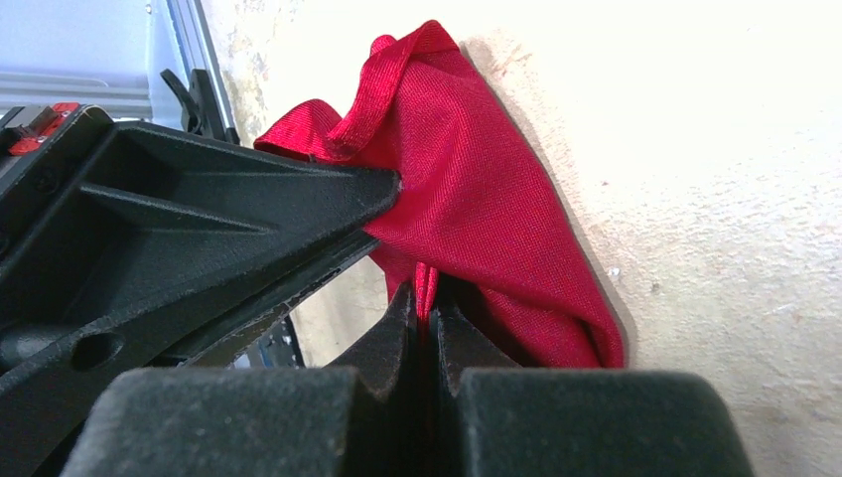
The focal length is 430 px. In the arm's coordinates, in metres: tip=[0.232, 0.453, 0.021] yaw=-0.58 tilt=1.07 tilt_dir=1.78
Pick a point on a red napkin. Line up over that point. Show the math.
Red napkin: at (475, 224)
Spot straight below the gripper: (424, 289)
Error right in the image ≈ 0.037 m
Error up in the image ≈ 0.030 m
Image right, in the arm's axes = (cos(yaw), sin(yaw)) = (cos(-0.58), sin(-0.58)) = (0.836, -0.548)
Image up, in the arm's axes = (-sin(yaw), cos(yaw)) = (0.548, 0.836)
Move = error right · image right + error up · image up = 0.037 · (0.836, -0.548) + 0.030 · (0.548, 0.836) = (0.047, 0.005) m
New position = tip + move = (0.232, 0.453) + (0.047, 0.005) = (0.279, 0.458) m
Length of the move = √(0.047² + 0.005²) = 0.047 m
Already lined up (within 0.02 m)? 0.047 ≥ 0.02, so no
